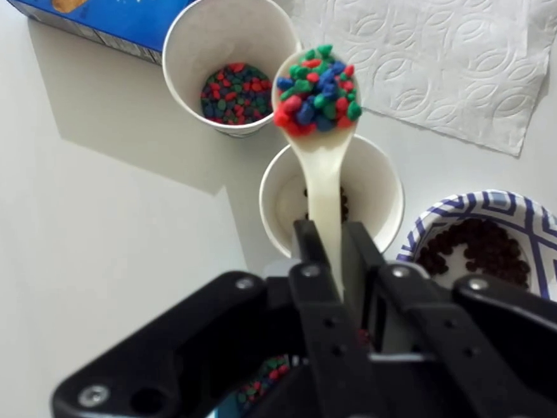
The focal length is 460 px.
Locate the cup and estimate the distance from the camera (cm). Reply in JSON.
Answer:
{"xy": [197, 47], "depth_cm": 33.0}

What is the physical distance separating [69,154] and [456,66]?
13.47 inches

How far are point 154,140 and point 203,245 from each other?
0.331 feet

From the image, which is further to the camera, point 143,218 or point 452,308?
point 143,218

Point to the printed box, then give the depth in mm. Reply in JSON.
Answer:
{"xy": [121, 5], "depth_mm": 354}

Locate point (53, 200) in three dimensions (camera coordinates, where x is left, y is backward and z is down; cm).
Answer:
(19.6, -39.2, -0.7)

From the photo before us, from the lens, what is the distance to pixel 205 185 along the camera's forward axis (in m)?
0.397

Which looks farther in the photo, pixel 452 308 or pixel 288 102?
pixel 288 102

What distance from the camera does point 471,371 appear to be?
0.086 meters

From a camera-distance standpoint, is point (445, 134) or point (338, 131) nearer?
point (338, 131)

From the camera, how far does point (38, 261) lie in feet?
1.280

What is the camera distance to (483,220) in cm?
40.0

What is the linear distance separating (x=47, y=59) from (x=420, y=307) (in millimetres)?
402

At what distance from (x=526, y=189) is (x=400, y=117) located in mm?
122

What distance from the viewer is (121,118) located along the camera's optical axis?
395 mm

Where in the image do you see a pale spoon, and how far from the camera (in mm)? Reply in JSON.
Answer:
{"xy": [324, 170], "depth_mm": 183}

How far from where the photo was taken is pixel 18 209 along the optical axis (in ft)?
1.280

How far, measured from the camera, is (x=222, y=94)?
37.8cm

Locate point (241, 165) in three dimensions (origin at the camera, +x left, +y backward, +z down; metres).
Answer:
(0.032, -0.399, -0.038)

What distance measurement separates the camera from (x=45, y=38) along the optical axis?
1.293 ft

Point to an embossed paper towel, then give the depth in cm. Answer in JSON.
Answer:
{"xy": [435, 44], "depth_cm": 40.9}
